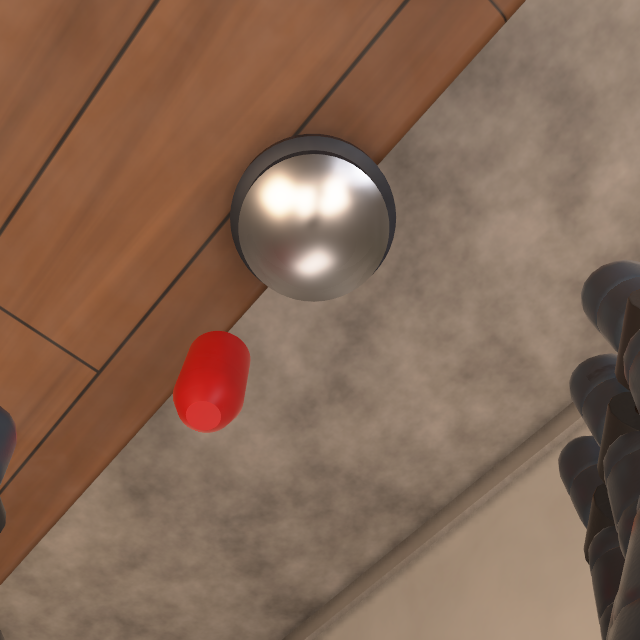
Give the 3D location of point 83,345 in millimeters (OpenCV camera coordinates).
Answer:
(-161, 17, 384)

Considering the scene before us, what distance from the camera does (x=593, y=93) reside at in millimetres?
1128

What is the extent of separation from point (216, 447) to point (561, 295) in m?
0.92

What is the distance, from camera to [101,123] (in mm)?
326

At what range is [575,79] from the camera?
111.6 centimetres

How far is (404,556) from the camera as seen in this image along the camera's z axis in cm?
156.1

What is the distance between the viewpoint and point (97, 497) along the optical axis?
151.1 cm

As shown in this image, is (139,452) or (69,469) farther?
(139,452)

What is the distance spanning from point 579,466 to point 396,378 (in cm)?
126.3

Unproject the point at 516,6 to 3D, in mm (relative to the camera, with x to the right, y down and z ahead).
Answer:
(108, -172, 309)

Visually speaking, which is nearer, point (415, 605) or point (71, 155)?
point (71, 155)

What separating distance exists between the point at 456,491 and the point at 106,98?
1.44m

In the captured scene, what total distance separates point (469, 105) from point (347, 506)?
1054mm

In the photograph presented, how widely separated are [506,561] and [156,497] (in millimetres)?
900

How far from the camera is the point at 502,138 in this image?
1.16 metres

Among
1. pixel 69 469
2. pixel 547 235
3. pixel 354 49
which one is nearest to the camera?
pixel 354 49

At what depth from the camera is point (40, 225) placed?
1.145 ft

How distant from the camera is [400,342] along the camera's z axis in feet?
4.41

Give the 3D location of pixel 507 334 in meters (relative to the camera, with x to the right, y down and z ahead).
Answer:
(0.447, 0.035, 1.345)

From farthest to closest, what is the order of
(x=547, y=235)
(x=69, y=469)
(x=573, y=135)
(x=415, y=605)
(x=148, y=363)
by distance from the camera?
1. (x=415, y=605)
2. (x=547, y=235)
3. (x=573, y=135)
4. (x=69, y=469)
5. (x=148, y=363)

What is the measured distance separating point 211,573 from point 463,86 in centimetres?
143.6

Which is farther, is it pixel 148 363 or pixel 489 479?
pixel 489 479

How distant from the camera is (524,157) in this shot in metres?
1.18
